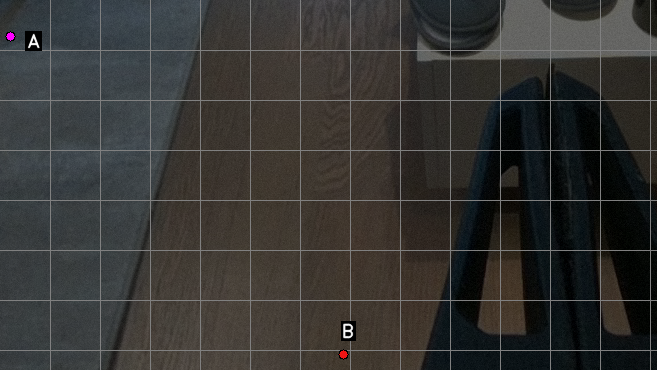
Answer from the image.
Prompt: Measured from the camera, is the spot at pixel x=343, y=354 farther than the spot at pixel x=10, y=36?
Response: no

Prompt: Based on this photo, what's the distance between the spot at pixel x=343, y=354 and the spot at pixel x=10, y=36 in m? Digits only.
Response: 0.99

